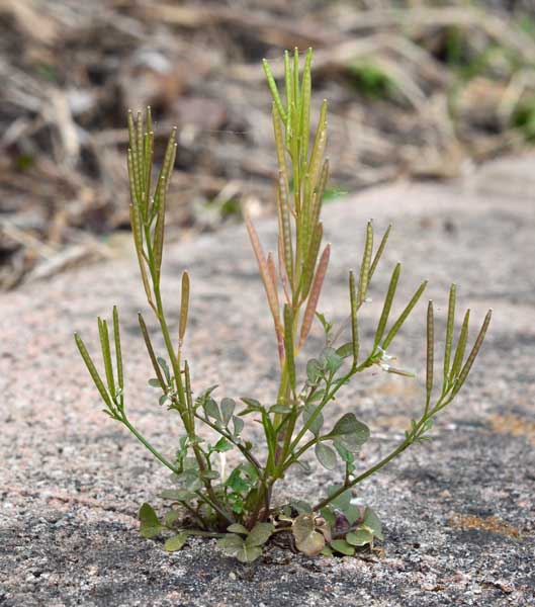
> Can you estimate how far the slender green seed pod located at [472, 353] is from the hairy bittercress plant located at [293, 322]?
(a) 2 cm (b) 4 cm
b
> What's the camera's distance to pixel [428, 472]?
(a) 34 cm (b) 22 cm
a
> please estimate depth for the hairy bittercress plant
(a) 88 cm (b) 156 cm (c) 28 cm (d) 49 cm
c
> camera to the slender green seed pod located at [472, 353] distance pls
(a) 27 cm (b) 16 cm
a
